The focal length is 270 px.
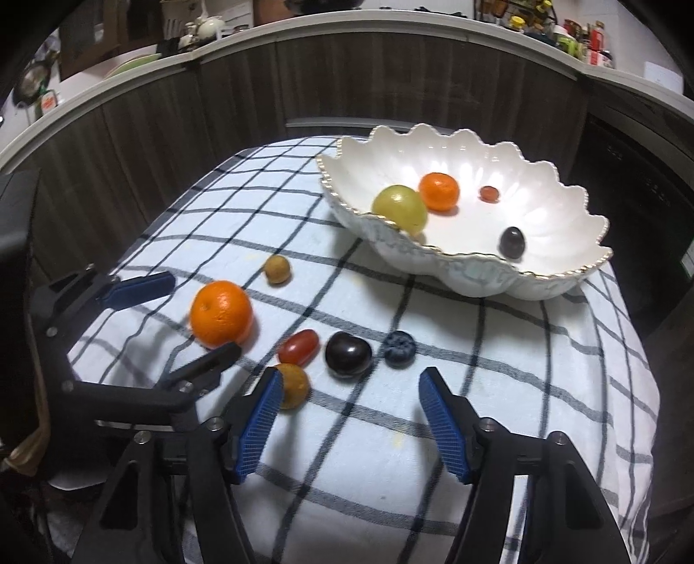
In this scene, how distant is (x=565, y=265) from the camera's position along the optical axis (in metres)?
0.174

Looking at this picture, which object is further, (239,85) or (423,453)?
(239,85)

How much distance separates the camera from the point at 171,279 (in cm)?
15.9

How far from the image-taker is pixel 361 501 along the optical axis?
109mm

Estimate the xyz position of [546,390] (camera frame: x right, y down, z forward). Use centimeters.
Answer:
(13.4, 6.2, 13.9)

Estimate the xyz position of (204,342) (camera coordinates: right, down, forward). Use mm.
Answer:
(-94, 28, 153)

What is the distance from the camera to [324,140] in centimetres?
42.4

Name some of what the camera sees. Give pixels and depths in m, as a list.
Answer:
- cherry (348, 355): 0.147 m
- scalloped white bowl (477, 278): 0.138 m

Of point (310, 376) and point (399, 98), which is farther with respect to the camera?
point (399, 98)

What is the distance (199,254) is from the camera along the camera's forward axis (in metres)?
0.239

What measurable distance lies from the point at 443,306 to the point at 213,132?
1169 millimetres

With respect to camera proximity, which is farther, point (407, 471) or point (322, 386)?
point (322, 386)

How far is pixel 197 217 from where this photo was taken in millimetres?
283

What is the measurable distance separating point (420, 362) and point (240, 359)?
118mm

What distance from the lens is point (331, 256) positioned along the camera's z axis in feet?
0.751

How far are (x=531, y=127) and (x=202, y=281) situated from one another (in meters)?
0.933

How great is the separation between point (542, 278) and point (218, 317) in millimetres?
193

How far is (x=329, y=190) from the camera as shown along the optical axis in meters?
0.172
